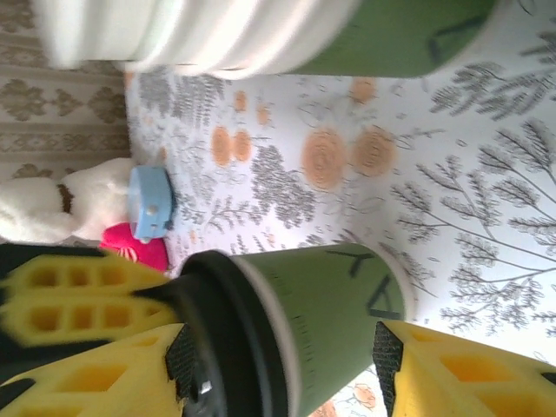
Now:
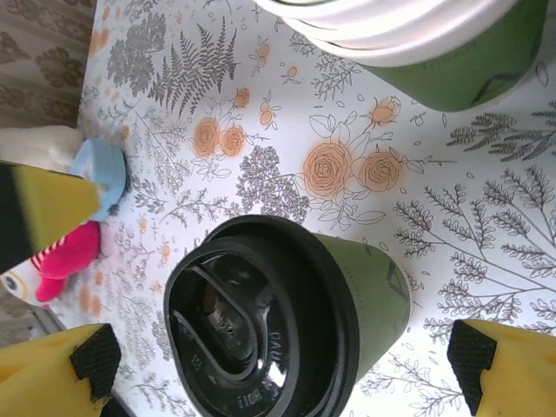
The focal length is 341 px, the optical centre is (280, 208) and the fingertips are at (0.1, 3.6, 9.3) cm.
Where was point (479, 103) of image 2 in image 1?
[450, 59]
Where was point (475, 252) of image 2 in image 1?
[481, 231]
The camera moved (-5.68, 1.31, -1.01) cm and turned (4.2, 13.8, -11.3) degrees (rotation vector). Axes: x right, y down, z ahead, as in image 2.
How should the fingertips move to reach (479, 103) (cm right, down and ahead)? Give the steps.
Same point in image 1: (450, 59)
Lens distortion: small
With the camera's turn undone = (450, 59) rotated by (-4.2, -13.8, 11.3) degrees = (374, 124)
Parallax in x = 374 - 479 = -105 px
Pixels from centre = 374 - 280 = 94 px
Depth = (focal length · move right - pixels from centre · move ahead) / parallax = (341 · (-5.68) - 94 · (-1.01)) / (-105) = (-1936.88 - (-94.94)) / (-105) = -1841.94 / (-105) = 17.5 cm
Right of the camera ≈ 10.3 cm
Down from the camera ≈ -5.5 cm
From the fingertips = (right, down, depth) - fingertips = (10.3, -5.5, 17.5) - (0.1, 3.6, 9.3) = (10.2, -9.1, 8.2) cm
Between the fingers? no
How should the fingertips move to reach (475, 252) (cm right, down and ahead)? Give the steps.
Same point in image 1: (481, 231)
Lens distortion: small
With the camera's turn undone = (481, 231) rotated by (-4.2, -13.8, 11.3) degrees = (375, 281)
Parallax in x = 375 - 475 = -100 px
Pixels from centre = 375 - 280 = 95 px
Depth = (focal length · move right - pixels from centre · move ahead) / parallax = (341 · (-5.68) - 95 · (-1.01)) / (-100) = (-1936.88 - (-95.95)) / (-100) = -1840.93 / (-100) = 18.4 cm
Right of the camera ≈ 10.7 cm
Down from the camera ≈ 2.4 cm
From the fingertips = (right, down, depth) - fingertips = (10.7, 2.4, 18.4) - (0.1, 3.6, 9.3) = (10.6, -1.2, 9.1) cm
Between the fingers? no
